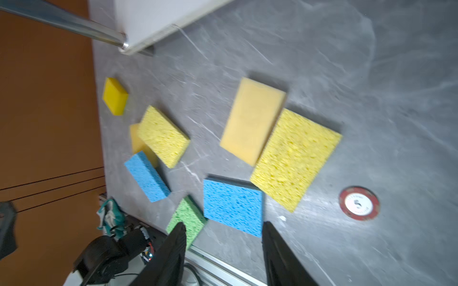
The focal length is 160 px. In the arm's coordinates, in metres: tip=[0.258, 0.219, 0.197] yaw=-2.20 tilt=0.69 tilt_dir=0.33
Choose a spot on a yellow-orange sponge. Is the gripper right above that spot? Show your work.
Yellow-orange sponge: at (253, 118)
Going straight down, the gripper lands at: (286, 166)
Gap right in the image ≈ -0.048 m
Gap up in the image ≈ 0.065 m
Image right, in the arm's axes = (cos(yaw), sin(yaw)) = (cos(-2.20), sin(-2.20)) = (-0.589, -0.808)
Image up, in the arm's axes = (-sin(yaw), cos(yaw)) = (0.808, -0.589)
Move = gap right * image right + gap up * image up = -0.048 * (-0.589, -0.808) + 0.065 * (0.808, -0.589) = (0.081, 0.000) m
Goal = tip + move = (0.258, 0.219) + (0.081, 0.000) = (0.339, 0.219) m
Length of the move = sqrt(0.081^2 + 0.000^2) = 0.081 m
Lined up (within 0.02 m)? 0.081 >= 0.02, so no
